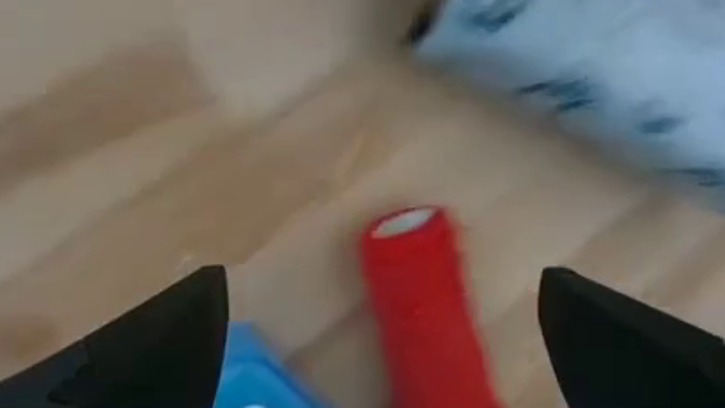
Report the depth value at the red roll at (435, 346). (in mm) Roughly is fine.
234 millimeters
What's the distance from my viewpoint to the surface at (536, 54), in mm? Roughly is fine.
192 millimeters
I need the depth offset of the surface at (491, 284) relative to the surface at (706, 61), please. (in mm) Roughly is fine.
42 millimeters
